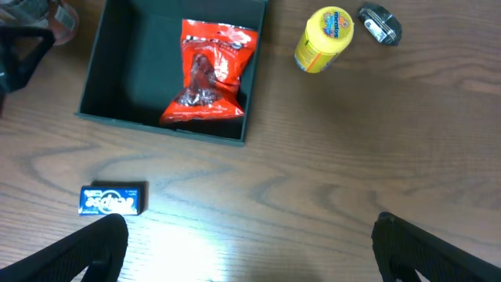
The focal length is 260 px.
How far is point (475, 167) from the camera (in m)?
0.385
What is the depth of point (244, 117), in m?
0.304
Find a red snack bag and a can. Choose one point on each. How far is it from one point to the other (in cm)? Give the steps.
Red snack bag: pixel (218, 44), depth ≈ 34.3 cm
Can: pixel (327, 35), depth ≈ 29.9 cm
Difference in the image plane ≈ 13.5 cm
Depth difference = 34.3 − 29.9 = 4.4 cm
Distance = √(difference in the image plane² + depth difference²) = √(13.5² + 4.4²) = 14.2 cm
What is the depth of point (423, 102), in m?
0.393
